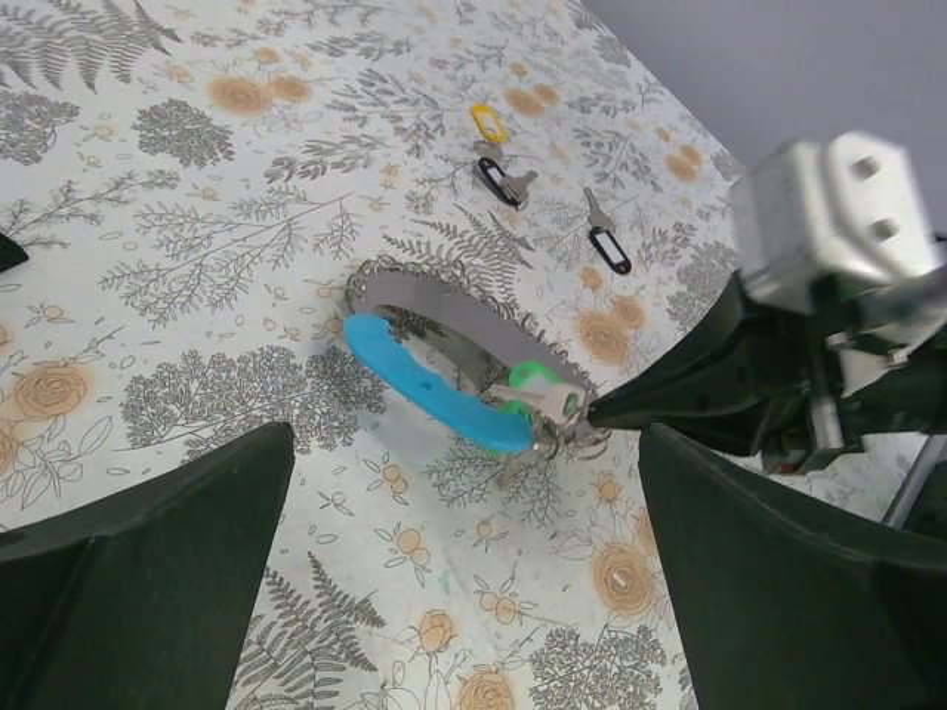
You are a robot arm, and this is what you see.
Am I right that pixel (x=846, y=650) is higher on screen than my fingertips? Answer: No.
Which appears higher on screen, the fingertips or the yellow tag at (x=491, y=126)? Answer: The yellow tag at (x=491, y=126).
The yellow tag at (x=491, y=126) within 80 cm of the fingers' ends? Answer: Yes.
